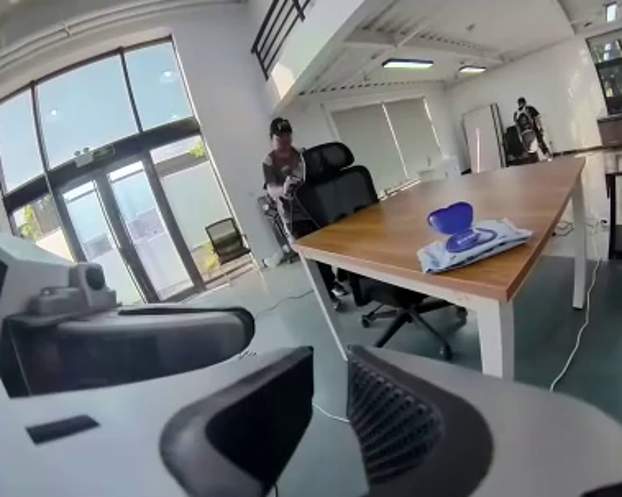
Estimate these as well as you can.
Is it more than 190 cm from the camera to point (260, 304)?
Yep
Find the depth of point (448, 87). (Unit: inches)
About 189.6 in.
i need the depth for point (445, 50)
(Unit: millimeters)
Close to 2961 mm.
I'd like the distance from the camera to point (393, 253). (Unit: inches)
Close to 25.5 in.
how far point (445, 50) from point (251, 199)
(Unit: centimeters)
About 406.6 cm.
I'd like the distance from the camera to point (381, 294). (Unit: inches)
Somewhere near 43.8 in.
